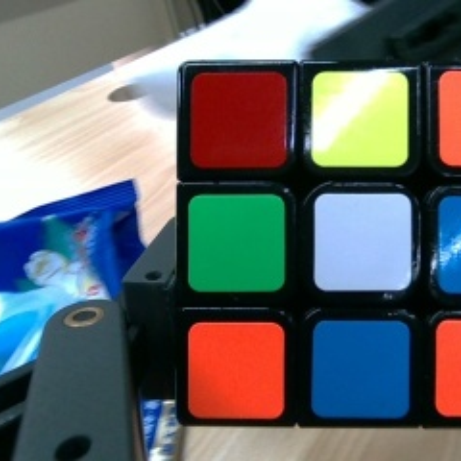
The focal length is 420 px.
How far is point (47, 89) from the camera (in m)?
1.525
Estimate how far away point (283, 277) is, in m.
0.070
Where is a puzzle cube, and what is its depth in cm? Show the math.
Location: (362, 246)
Endpoints: (358, 64), (358, 425)
Size in the image = 425 - 64 = 361 px
Physical size ~ 6.0 cm
Distance = focal length * physical size / size in the image = 420 * 6.0 / 361 = 7.0 cm
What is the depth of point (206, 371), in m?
0.071
